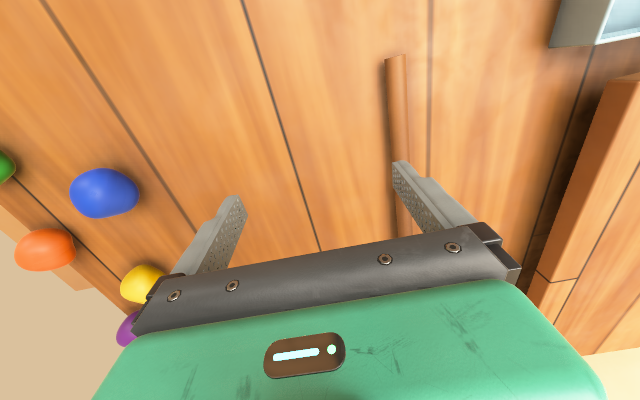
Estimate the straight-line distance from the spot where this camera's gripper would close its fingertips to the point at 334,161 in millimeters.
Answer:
64

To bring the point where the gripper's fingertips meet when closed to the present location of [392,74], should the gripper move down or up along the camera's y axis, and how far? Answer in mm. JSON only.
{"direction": "up", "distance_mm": 88}

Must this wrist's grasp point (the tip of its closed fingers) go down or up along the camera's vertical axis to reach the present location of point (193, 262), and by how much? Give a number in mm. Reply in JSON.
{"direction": "down", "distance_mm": 37}

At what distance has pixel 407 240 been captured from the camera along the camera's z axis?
7.5cm

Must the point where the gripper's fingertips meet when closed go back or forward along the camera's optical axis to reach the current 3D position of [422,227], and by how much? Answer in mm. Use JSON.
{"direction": "back", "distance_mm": 46}

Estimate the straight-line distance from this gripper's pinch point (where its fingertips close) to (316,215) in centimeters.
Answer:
8.9

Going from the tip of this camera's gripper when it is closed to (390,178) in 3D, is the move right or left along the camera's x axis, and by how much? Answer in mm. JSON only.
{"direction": "right", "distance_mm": 75}

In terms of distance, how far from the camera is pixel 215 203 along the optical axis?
237 mm

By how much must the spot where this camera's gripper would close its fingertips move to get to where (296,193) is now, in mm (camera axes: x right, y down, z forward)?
(-22, 0, 70)

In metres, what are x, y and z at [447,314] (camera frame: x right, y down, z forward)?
(0.030, 0.027, 0.052)

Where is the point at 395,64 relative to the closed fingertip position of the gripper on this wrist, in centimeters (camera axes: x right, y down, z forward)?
(5.9, -9.3, 0.1)

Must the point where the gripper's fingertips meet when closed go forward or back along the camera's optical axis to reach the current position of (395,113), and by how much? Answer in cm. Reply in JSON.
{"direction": "forward", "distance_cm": 1.9}

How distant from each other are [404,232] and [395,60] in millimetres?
162

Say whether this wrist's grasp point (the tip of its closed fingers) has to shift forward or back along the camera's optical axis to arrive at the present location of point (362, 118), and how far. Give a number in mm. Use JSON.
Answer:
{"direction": "forward", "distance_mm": 35}

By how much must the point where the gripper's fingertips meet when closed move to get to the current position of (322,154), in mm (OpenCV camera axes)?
(5, -36, 50)

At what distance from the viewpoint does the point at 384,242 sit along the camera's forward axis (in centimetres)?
7.6

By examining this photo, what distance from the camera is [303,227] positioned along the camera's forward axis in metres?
0.26

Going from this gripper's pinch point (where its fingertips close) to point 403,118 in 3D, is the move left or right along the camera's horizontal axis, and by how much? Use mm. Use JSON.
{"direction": "right", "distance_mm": 72}
